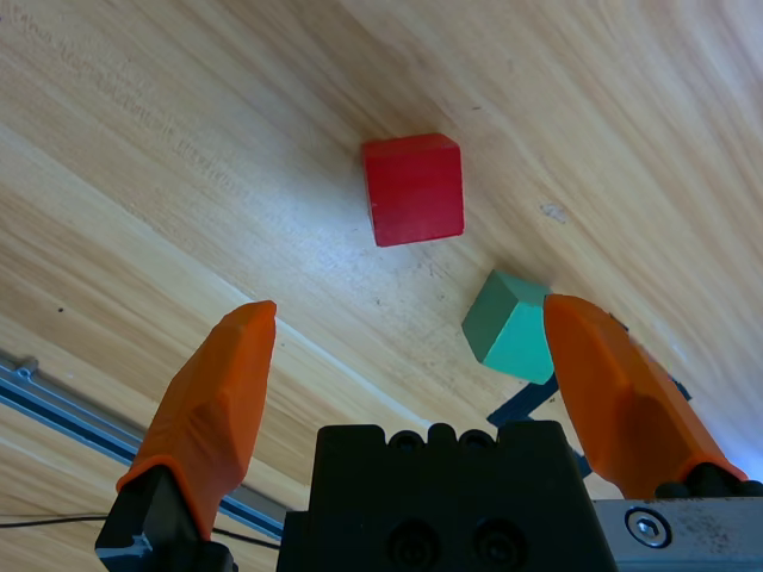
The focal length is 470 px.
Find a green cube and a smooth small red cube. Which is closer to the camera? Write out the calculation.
Green cube: pixel (504, 330), depth ≈ 23.2 cm
Smooth small red cube: pixel (414, 181), depth ≈ 19.5 cm
Compare the depths: 19.5 < 23.2
Closer to the camera: smooth small red cube
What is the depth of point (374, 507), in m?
0.07
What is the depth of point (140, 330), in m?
0.26
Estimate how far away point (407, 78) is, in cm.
21.7
